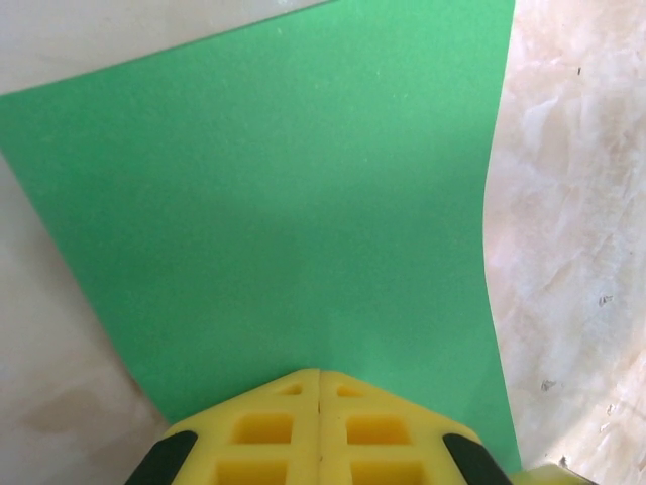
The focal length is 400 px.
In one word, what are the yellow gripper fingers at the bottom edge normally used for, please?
Grasping

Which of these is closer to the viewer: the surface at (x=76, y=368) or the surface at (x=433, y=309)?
surface at (x=76, y=368)

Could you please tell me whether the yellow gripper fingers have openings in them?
Yes, the yellow gripper fingers have several openings in them.

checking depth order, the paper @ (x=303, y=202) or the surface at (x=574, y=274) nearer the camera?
paper @ (x=303, y=202)

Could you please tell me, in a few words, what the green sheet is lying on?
A pale, marbled surface

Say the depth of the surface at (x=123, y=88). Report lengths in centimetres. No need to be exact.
6

